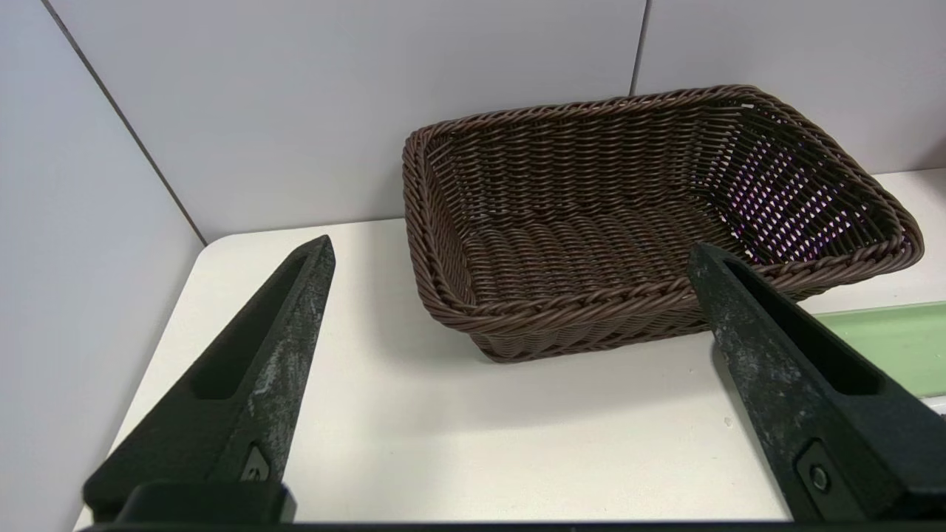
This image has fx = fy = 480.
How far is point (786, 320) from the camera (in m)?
0.092
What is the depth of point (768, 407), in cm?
8.9
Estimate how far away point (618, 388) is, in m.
0.324
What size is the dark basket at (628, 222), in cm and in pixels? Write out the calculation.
True span ≈ 29.7 cm
Edge pixels: (409, 250), (880, 184)
Span in the image = √((880 - 409)² + (250 - 184)²) = 476 px
